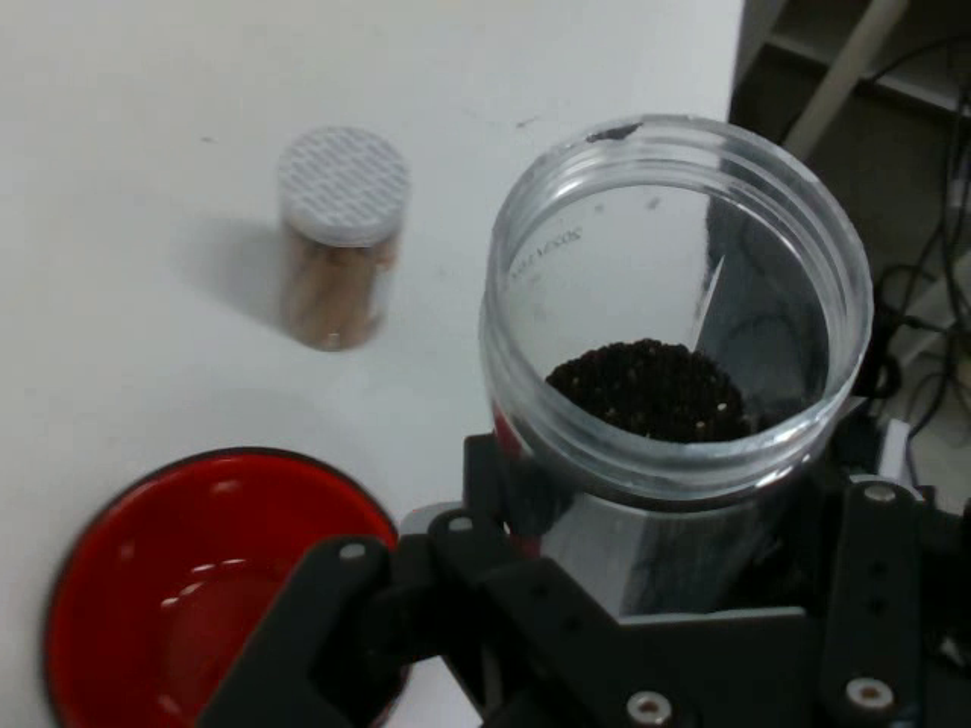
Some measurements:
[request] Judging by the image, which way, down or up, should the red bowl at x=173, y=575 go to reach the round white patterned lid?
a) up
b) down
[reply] a)
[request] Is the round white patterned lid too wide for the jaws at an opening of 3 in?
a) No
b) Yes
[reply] a)
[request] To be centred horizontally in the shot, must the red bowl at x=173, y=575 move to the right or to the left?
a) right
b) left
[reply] a)
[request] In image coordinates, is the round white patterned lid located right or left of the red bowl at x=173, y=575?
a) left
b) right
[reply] b)
